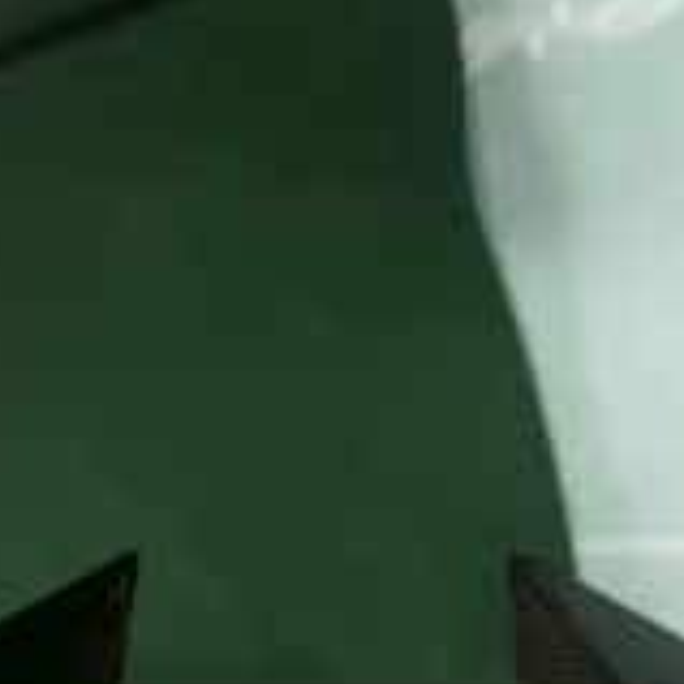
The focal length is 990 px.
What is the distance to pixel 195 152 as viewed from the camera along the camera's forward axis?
242 millimetres

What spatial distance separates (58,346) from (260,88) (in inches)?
4.18

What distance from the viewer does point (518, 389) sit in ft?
0.750

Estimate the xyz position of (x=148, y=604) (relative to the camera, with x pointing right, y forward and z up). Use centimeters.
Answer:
(-6.3, 31.4, -8.5)

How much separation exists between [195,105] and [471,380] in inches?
3.65

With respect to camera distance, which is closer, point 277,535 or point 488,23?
point 488,23

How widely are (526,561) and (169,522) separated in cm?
14.0

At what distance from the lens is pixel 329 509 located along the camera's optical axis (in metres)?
0.266

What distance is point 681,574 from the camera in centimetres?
22.8

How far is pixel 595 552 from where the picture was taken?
0.236 m

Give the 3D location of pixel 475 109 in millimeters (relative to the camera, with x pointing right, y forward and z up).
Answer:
(28, 210, 48)

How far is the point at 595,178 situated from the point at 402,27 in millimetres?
51

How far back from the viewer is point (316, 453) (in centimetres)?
26.1

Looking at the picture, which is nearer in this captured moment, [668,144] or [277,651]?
[668,144]

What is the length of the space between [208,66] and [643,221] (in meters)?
0.104

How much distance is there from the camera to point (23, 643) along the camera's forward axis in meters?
0.145

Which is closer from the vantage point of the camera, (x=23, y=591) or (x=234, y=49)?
(x=234, y=49)

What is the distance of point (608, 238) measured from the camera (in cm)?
20.7

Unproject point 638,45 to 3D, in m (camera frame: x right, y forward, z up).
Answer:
(0.056, 0.192, 0.056)

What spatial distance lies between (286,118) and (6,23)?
0.082 metres

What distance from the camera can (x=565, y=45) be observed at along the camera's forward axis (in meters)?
0.197
